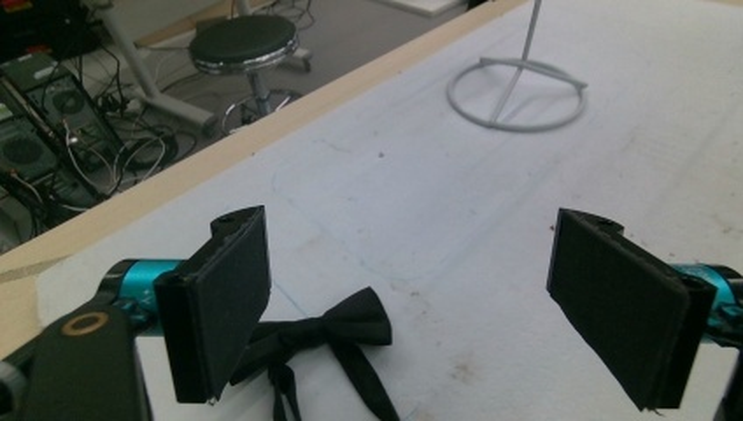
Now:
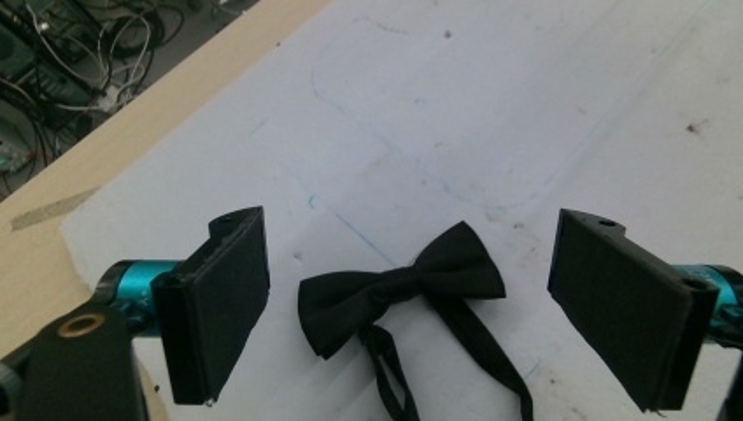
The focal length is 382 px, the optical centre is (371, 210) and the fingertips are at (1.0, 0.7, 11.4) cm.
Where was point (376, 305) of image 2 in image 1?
[285, 346]
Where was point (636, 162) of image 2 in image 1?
[511, 250]
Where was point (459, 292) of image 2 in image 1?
[356, 337]
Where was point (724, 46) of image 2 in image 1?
[577, 174]
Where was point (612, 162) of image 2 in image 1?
[493, 249]
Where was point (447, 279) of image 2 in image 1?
[348, 328]
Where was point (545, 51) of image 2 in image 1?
[451, 170]
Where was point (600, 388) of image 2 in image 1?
out of view
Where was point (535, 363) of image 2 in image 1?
[414, 407]
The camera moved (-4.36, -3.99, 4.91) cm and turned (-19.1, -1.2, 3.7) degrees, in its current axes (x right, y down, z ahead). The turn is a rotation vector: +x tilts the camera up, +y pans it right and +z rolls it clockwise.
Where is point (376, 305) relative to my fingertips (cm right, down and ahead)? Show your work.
In image 1: (285, 346)
Lens distortion: small
With the camera's turn undone = (285, 346) rotated by (19.1, 1.2, -3.7) degrees = (303, 218)
Parallax in y = 218 - 305 = -87 px
Pixels from centre = 218 - 210 = 8 px
Depth = (focal length · move down - pixels from centre · move ahead) / parallax = (382 · (-3.99) - 8 · 4.91) / (-87) = (-1524.18 - 39.28) / (-87) = -1563.46 / (-87) = 18.0 cm
Right of the camera = (x - centre x) · depth / focal length = (376 - 371) · 18.0 / 382 = 0.2 cm
Down from the camera = (y - centre y) · depth / focal length = (305 - 210) · 18.0 / 382 = 4.5 cm
From the fingertips = (right, down, depth) - fingertips = (0.2, 4.5, 18.0) - (1.0, 0.7, 11.4) = (-0.8, 3.8, 6.6) cm
Between the fingers? no
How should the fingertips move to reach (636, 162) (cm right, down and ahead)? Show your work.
In image 1: (511, 250)
Lens distortion: small
With the camera's turn undone = (511, 250) rotated by (19.1, 1.2, -3.7) degrees = (522, 111)
Parallax in x = 522 - 636 = -114 px
Pixels from centre = 522 - 371 = 151 px
Depth = (focal length · move right - pixels from centre · move ahead) / parallax = (382 · (-4.36) - 151 · 4.91) / (-114) = (-1665.52 - 741.41) / (-114) = -2406.93 / (-114) = 21.1 cm
Right of the camera ≈ 14.8 cm
Down from the camera ≈ -2.7 cm
From the fingertips = (right, down, depth) - fingertips = (14.8, -2.7, 21.1) - (1.0, 0.7, 11.4) = (13.8, -3.4, 9.7) cm
Between the fingers? no
